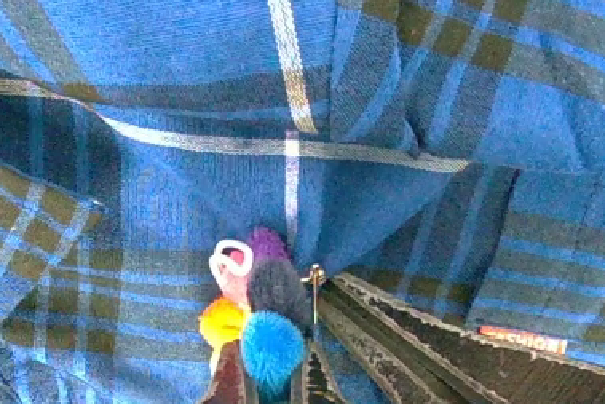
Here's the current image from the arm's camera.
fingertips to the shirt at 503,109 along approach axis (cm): 2
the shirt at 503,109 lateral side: right
